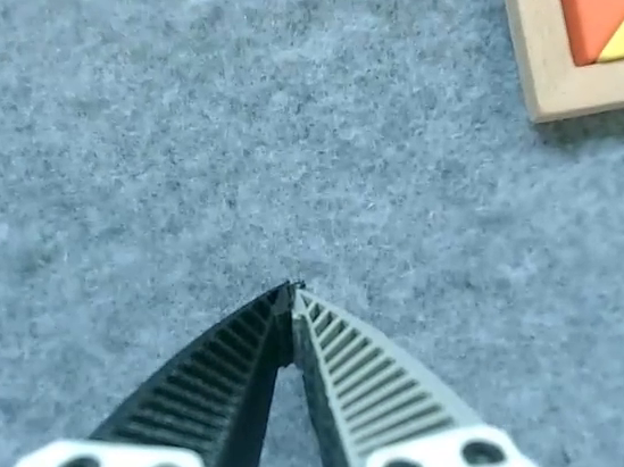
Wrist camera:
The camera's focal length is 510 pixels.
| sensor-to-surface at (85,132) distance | 140 mm |
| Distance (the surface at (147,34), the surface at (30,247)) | 65 mm |
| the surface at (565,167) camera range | 122 mm |
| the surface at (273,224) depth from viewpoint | 132 mm |
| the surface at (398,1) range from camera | 130 mm |
